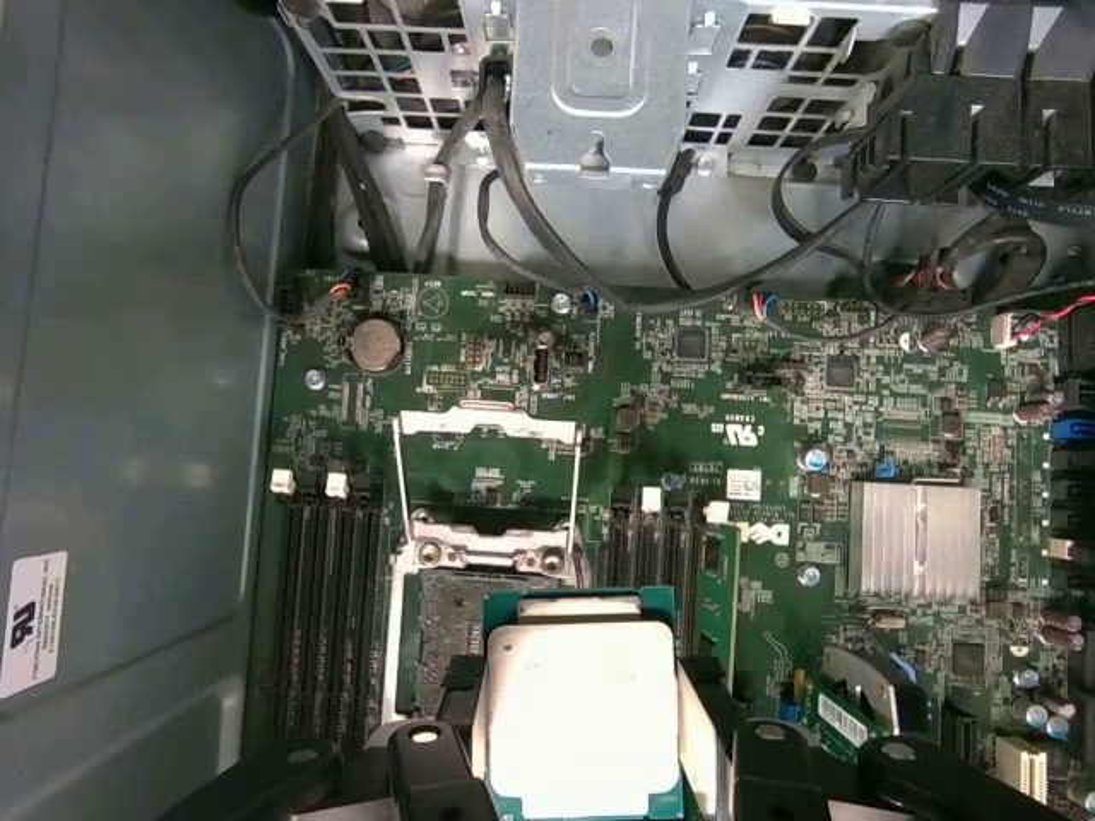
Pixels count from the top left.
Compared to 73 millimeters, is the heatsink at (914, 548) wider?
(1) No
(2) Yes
(1)
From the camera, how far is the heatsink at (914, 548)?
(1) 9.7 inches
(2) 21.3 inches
(1)
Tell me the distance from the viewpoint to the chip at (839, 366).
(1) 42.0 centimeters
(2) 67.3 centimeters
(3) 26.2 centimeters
(3)
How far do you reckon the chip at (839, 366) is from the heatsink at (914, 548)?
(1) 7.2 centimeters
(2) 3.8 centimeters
(1)
